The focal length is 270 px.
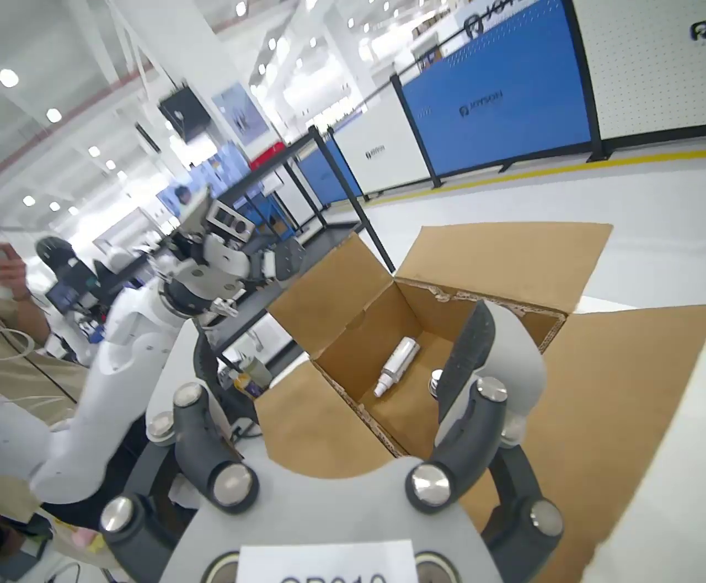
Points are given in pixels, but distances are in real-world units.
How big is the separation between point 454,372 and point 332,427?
0.935ft

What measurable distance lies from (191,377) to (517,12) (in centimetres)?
260.3

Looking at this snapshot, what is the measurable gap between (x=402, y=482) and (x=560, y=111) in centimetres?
264.6

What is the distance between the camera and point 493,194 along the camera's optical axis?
218.4 centimetres

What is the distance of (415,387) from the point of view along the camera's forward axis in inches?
19.39

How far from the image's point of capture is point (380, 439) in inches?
11.49

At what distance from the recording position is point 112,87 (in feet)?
11.76

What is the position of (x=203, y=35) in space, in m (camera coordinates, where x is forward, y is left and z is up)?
(2.961, 1.723, 2.996)

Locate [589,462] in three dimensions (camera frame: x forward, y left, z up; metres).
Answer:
(0.142, -0.139, -0.101)

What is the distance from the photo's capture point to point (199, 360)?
89mm

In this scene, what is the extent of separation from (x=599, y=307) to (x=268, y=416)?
55.0 centimetres

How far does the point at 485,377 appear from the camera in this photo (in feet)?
0.24

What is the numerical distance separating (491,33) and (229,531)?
2706mm

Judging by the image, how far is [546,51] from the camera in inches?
62.76

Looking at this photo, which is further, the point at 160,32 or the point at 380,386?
the point at 160,32

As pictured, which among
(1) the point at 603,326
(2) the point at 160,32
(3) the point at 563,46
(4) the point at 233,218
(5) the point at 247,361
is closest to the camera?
(1) the point at 603,326

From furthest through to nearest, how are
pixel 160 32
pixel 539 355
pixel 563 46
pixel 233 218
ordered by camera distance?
1. pixel 160 32
2. pixel 563 46
3. pixel 233 218
4. pixel 539 355

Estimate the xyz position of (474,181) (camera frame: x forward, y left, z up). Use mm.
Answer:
(2565, -1232, 1014)

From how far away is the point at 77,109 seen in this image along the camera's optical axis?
3.48m

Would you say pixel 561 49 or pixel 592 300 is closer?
pixel 592 300

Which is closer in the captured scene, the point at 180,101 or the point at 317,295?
the point at 317,295

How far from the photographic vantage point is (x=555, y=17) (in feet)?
4.71

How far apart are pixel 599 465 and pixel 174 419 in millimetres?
211
